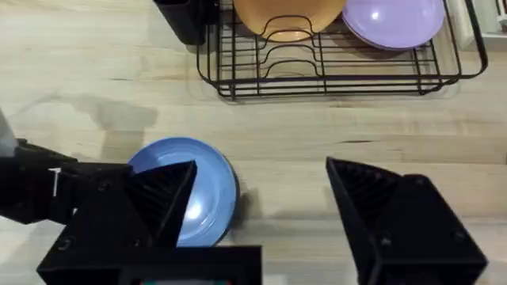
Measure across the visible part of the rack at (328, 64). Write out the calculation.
Physical size ~ 44.4 cm
Opposite edges: (196, 50), (485, 50)
Size in the image = 485 - 196 = 289 px
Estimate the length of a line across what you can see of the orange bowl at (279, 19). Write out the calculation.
Physical size ~ 15.0 cm
Opposite edges: (242, 20), (333, 20)
Size in the image = 333 - 242 = 91 px
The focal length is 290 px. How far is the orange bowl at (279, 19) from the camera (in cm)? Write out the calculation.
Distance = focal length * physical size / size in the image = 290 * 15.0 / 91 = 47.8 cm
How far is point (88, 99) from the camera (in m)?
0.48
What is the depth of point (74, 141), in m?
0.46
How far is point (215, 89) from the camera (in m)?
0.49
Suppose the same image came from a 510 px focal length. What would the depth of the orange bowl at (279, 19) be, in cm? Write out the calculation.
Distance = focal length * physical size / size in the image = 510 * 15.0 / 91 = 84.1 cm
